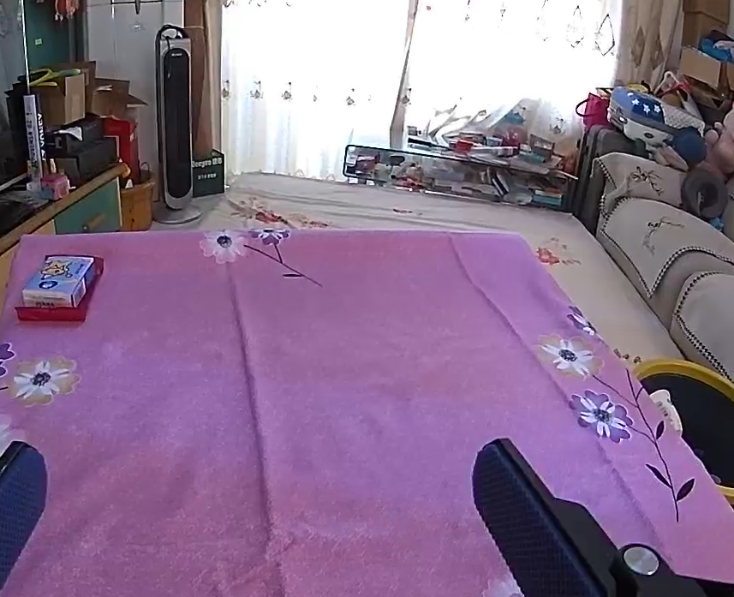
<question>How much is the distance from the point at <9, 233> to the point at <331, 295>? (Unit: meters) A rough figure will do.</question>
<answer>1.35m</answer>
<question>Give the 3D distance separating the point at <451, 68> and the point at <244, 417>. (Unit: meters) A rough figure will do.</question>
<answer>2.86m</answer>
<question>I'm trying to figure out if the point at <244, 417> or the point at <522, 143> is closer to the camera. Which?</question>
<answer>the point at <244, 417></answer>
<question>how far apart the point at <402, 250> and the point at <522, 143>
(Unit: meters) A rough figure will do.</question>
<answer>2.49m</answer>
<question>Does the point at <451, 68> fall at a range of less than 5.7m from the camera? Reply YES or NO.</question>
<answer>YES</answer>
<question>Looking at this photo, is the point at <9, 233> farther from the camera than the point at <331, 295>? Reply YES or NO.</question>
<answer>YES</answer>
<question>Pick the nearer of the point at <14, 376> and the point at <402, 250>.</question>
<answer>the point at <14, 376></answer>
